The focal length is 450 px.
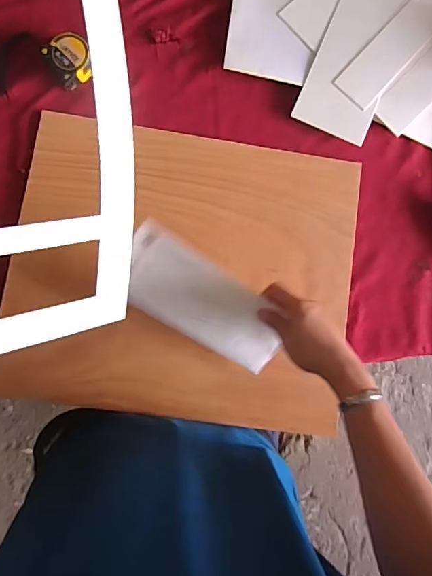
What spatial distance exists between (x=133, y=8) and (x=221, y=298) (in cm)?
45.7

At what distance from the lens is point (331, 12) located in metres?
0.647

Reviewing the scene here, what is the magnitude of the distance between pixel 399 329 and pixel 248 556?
430 mm

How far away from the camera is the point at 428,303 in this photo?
67.7 centimetres

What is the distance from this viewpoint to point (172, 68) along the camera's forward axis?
63.8cm

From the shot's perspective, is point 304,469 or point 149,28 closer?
point 149,28

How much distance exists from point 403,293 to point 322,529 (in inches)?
40.43

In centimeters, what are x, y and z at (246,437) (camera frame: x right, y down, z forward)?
(4.3, 20.4, 66.4)

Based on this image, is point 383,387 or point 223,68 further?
point 383,387

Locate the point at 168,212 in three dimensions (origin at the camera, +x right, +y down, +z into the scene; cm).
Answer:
(-6.8, -11.2, 63.7)

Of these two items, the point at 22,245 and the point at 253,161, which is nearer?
the point at 22,245

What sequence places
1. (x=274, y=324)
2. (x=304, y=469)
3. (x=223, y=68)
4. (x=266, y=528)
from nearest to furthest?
(x=266, y=528) → (x=274, y=324) → (x=223, y=68) → (x=304, y=469)

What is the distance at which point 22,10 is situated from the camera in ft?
2.037

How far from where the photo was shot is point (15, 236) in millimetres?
387

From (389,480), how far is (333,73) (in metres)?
0.540

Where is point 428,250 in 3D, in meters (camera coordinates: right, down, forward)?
(0.320, -0.058, 0.672)

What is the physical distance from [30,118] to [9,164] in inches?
2.87

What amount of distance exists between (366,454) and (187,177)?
0.411 meters

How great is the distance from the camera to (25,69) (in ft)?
1.991

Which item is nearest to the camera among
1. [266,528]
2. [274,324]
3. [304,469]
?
[266,528]

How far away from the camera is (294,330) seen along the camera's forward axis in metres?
0.544

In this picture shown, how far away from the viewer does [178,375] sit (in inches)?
25.45

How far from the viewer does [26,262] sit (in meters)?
0.604
